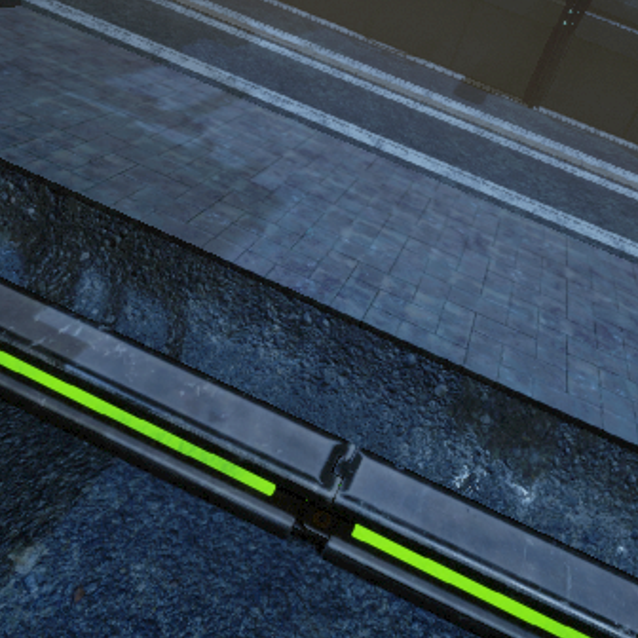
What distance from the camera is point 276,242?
7.83m

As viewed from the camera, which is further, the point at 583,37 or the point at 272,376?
the point at 583,37

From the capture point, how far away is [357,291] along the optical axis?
7455mm

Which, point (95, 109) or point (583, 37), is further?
point (583, 37)

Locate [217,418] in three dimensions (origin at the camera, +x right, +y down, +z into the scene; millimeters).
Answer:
(-899, 873, 5921)

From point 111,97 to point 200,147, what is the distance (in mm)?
1890

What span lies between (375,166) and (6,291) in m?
6.37

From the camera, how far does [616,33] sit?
1632 cm

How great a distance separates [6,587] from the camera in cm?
519

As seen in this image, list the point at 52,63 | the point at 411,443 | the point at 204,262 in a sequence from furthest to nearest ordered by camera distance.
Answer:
the point at 52,63, the point at 204,262, the point at 411,443

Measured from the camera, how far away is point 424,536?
5500 millimetres

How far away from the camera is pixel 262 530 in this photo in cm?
603

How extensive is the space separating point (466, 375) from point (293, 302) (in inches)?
84.6

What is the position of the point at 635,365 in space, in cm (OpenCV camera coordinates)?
(420, 59, 780)

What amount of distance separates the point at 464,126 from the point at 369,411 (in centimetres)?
967

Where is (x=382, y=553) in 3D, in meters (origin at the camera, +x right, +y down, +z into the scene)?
(0.62, 2.10, 5.90)

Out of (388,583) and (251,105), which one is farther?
(251,105)

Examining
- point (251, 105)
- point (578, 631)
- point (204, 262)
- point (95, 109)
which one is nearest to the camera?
point (578, 631)

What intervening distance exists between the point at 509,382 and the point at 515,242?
3.71m

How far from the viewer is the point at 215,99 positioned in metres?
11.1

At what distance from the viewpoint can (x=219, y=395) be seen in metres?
6.13

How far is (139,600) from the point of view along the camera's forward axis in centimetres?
533

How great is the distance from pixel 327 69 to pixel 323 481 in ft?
39.1
